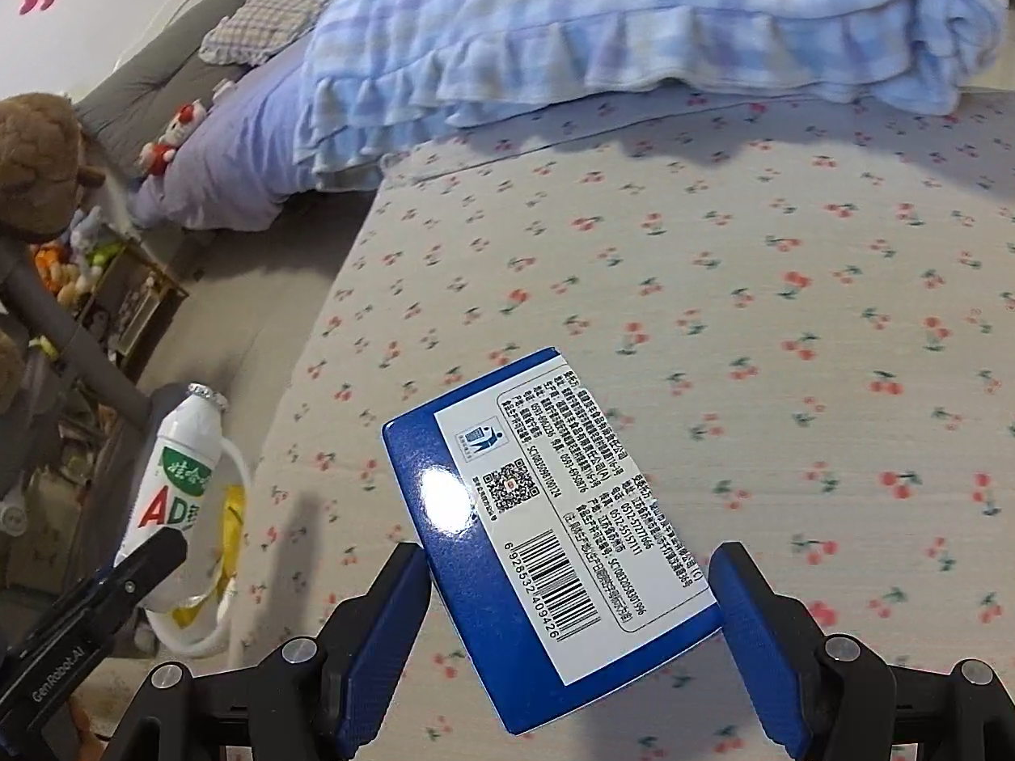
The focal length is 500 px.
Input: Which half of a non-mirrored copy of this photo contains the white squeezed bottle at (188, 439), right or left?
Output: Left
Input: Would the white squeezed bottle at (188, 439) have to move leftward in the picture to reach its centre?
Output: No
